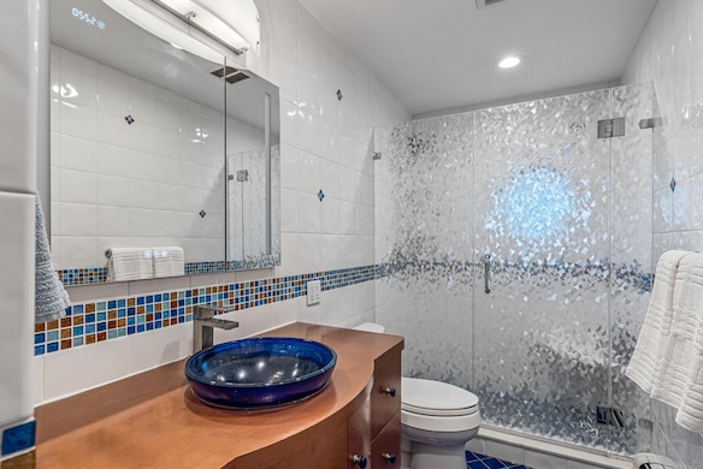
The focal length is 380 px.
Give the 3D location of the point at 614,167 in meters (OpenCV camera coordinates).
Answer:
(1.34, -0.34, 1.98)

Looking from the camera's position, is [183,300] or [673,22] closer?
[183,300]

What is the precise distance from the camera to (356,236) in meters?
2.31

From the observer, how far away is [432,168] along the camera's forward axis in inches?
96.3

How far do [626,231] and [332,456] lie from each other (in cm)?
187

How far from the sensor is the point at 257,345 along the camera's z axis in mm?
1222

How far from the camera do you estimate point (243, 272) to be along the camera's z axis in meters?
1.44

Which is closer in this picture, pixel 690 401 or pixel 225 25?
pixel 690 401

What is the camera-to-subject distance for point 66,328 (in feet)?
2.95

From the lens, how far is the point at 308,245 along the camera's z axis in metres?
1.83

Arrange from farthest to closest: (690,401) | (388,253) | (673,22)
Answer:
(388,253), (673,22), (690,401)

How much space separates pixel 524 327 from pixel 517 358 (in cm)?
19

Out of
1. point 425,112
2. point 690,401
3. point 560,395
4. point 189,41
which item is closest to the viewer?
point 690,401

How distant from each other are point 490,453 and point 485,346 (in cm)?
59

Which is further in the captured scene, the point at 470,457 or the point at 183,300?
the point at 470,457

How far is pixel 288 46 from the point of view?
171 cm

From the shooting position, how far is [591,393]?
6.73 ft

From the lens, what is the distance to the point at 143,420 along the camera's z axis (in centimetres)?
80

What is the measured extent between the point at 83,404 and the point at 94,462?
0.92 feet

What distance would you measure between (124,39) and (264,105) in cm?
57

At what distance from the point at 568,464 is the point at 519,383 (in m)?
0.44

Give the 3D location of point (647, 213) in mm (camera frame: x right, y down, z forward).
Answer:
(1463, -104, 1928)

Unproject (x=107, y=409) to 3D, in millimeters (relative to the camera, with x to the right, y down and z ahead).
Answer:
(-551, 395, 845)
